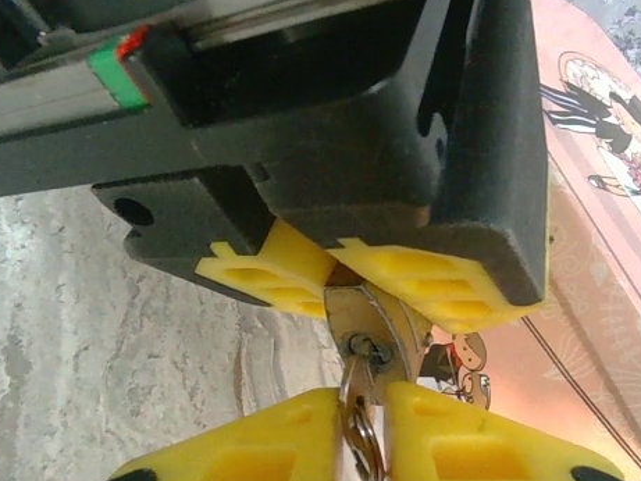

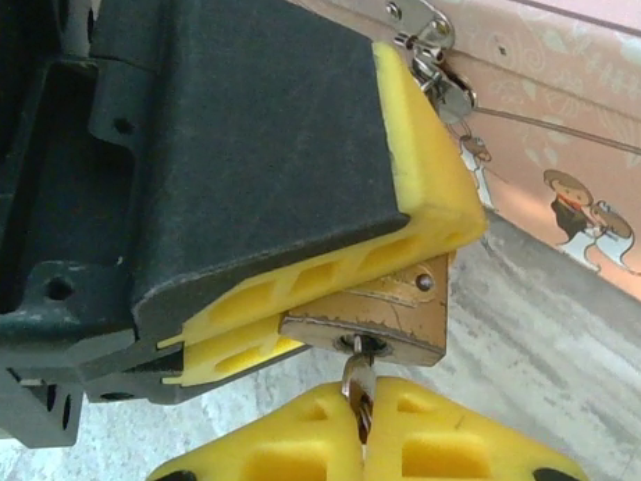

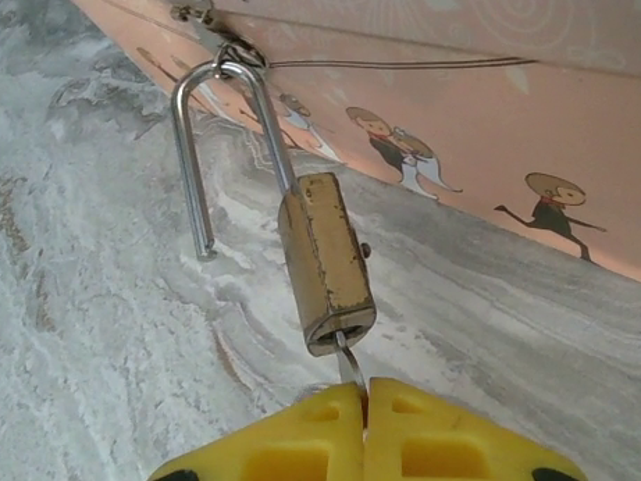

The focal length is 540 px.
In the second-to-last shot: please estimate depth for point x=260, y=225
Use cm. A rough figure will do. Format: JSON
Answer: {"answer_cm": 7}
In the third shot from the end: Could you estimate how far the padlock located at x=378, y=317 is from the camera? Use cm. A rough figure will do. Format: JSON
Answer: {"answer_cm": 9}
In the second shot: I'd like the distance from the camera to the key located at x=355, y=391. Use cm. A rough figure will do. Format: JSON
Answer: {"answer_cm": 9}
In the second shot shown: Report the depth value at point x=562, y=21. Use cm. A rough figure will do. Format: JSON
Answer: {"answer_cm": 10}
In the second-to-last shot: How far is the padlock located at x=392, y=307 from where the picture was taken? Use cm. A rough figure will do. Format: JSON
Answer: {"answer_cm": 10}
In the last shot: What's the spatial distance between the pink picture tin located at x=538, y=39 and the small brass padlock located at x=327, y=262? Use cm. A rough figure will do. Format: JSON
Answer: {"answer_cm": 5}
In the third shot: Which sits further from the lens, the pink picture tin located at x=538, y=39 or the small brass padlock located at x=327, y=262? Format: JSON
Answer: {"answer": "small brass padlock"}
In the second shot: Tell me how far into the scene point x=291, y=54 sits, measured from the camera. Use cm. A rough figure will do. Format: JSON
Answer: {"answer_cm": 8}
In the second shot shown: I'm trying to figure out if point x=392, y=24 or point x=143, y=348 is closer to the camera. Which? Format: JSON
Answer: {"answer": "point x=143, y=348"}
